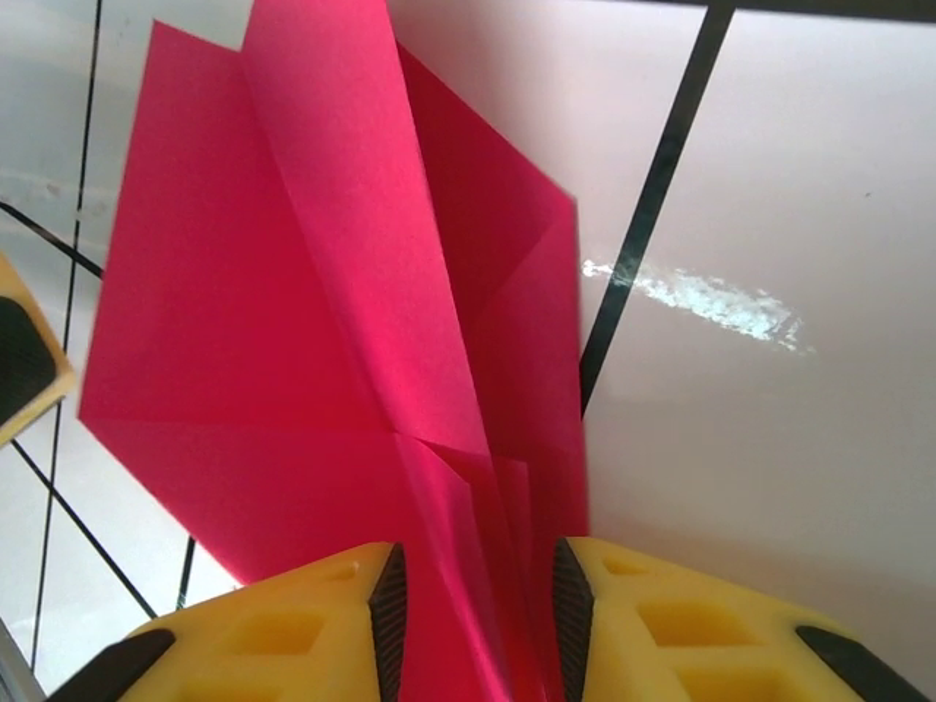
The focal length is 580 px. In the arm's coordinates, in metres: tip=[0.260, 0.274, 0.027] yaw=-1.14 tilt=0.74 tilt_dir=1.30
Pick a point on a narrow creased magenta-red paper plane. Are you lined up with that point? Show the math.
Narrow creased magenta-red paper plane: pixel (332, 364)
Spot straight below the gripper: (494, 562)
Offset right in the picture ≈ -0.037 m
Offset up in the picture ≈ 0.034 m
Picture right, in the arm's axes = (cos(yaw), sin(yaw)) = (cos(-1.14), sin(-1.14)) = (0.418, -0.909)
Picture up, in the arm's axes = (-sin(yaw), cos(yaw)) = (0.909, 0.418)
Move = offset right × picture right + offset up × picture up = -0.037 × (0.418, -0.909) + 0.034 × (0.909, 0.418) = (0.015, 0.048) m
New position = tip + move = (0.260, 0.274) + (0.015, 0.048) = (0.275, 0.322) m
Distance to move = √(0.015² + 0.048²) = 0.050 m
Lined up (within 0.02 m)? 0.050 ≥ 0.02, so no
